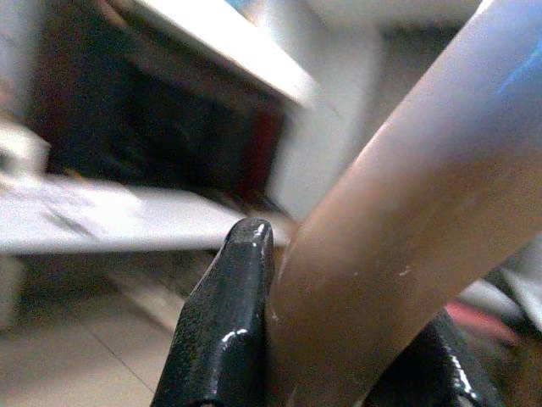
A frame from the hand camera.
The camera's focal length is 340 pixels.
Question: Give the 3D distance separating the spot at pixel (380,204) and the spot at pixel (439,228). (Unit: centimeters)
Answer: I'd say 1.3 centimeters.

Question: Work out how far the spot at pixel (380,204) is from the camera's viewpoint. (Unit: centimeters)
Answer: Depth: 7.9 centimeters.

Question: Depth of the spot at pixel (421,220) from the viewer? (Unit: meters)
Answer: 0.075 meters, roughly.

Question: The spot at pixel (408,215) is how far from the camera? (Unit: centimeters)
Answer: I'd estimate 7.6 centimeters.

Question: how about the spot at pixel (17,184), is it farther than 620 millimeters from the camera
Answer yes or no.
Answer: yes

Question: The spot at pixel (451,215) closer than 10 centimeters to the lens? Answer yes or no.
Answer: yes

